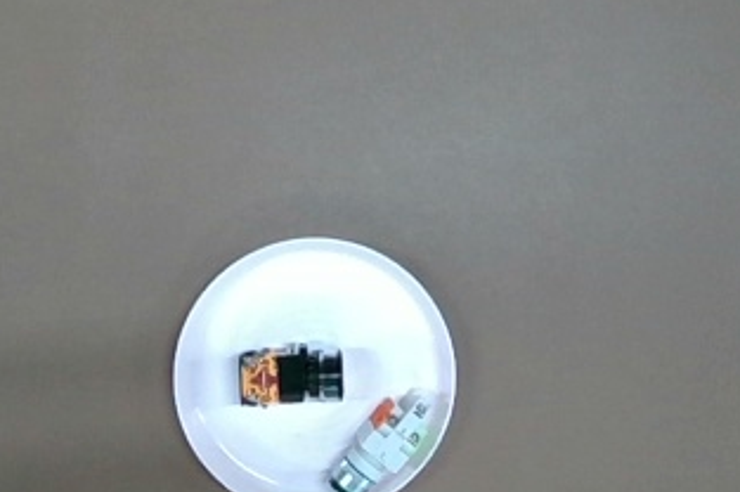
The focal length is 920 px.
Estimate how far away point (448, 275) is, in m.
0.611
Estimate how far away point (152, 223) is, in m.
0.602
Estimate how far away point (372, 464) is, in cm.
58.6
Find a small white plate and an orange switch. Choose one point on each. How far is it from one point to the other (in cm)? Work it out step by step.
Small white plate: at (249, 460), depth ~ 61.1 cm
Orange switch: at (291, 374), depth ~ 58.2 cm
Difference across the image ~ 6.6 cm
Depth difference = 61.1 - 58.2 = 2.9 cm
Total distance = sqrt(difference across the image**2 + depth difference**2) = sqrt(6.6**2 + 2.9**2) = 7.2 cm
